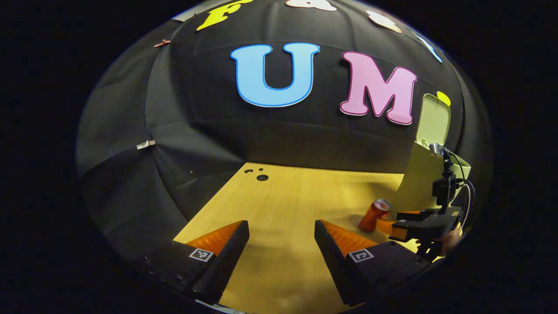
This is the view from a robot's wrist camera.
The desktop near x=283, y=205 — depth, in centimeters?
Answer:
Approximately 46.2 cm.
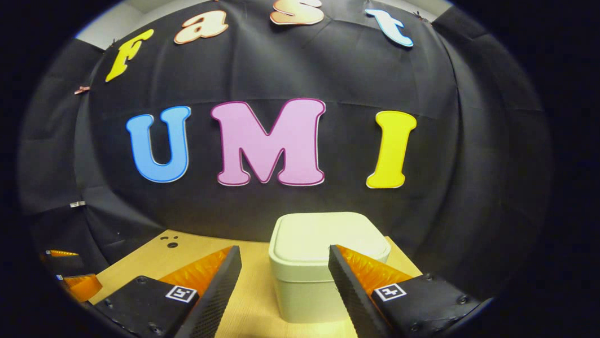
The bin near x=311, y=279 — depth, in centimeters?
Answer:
Approximately 21.5 cm.
